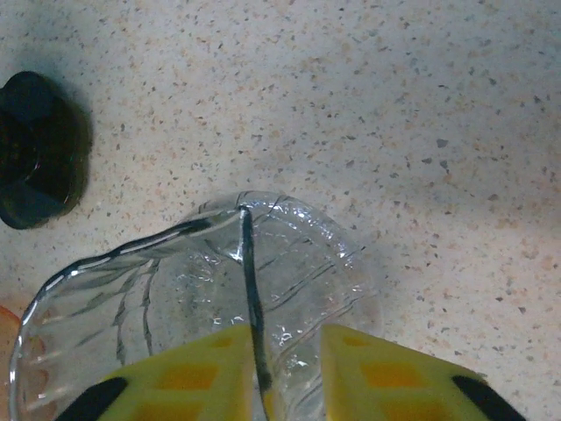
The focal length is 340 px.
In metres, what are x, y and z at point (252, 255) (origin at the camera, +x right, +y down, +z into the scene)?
(-0.014, 0.020, 0.165)

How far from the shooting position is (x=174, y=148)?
18.7 cm

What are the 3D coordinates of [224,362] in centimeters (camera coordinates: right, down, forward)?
(-1.2, 3.0, 7.0)

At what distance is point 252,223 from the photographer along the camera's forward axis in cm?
16.7

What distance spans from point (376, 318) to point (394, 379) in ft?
0.275

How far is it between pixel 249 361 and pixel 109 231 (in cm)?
16.3

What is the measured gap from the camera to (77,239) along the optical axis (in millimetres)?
213

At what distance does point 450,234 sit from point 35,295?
0.832 ft

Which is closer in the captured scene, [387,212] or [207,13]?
[387,212]

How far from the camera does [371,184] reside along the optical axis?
0.497 feet

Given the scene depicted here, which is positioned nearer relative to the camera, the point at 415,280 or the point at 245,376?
the point at 245,376

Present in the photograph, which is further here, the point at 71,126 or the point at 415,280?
the point at 71,126

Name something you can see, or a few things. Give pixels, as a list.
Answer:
- glass pitcher (158,289)

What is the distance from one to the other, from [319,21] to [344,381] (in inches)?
6.05

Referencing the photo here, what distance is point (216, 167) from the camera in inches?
7.00

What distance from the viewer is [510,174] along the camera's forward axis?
0.133 meters

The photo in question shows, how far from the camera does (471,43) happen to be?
13.7 cm

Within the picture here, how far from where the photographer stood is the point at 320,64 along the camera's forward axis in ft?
0.519
